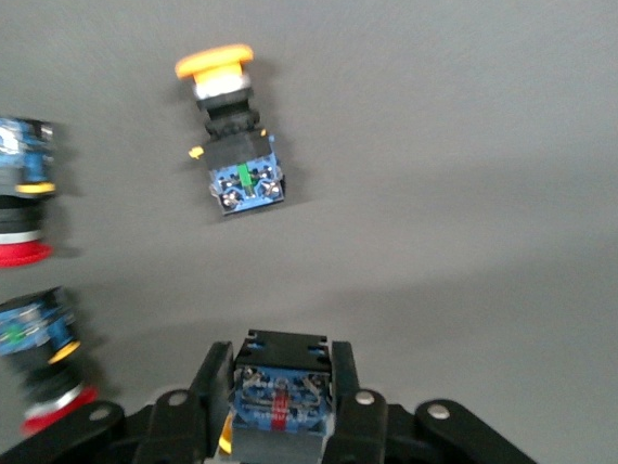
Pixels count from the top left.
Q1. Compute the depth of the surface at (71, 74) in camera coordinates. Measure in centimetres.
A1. 21.8 centimetres.

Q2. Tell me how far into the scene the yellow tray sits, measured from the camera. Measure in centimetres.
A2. Not in frame.

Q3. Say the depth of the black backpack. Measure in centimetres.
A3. Not found.

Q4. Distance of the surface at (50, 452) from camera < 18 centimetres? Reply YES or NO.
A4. YES.

